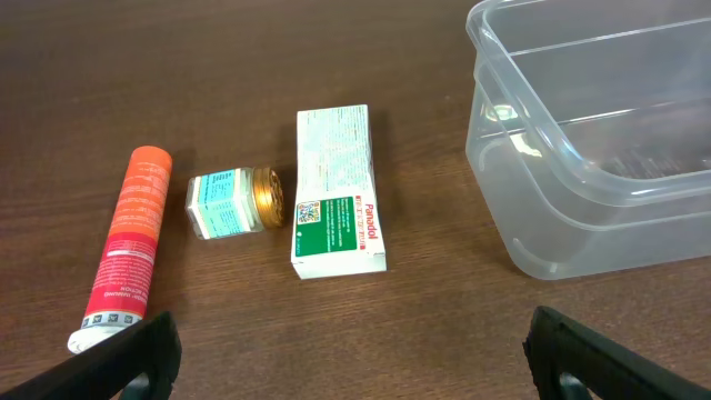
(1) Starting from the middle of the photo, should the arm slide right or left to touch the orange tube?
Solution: left
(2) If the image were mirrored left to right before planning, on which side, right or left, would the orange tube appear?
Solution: right
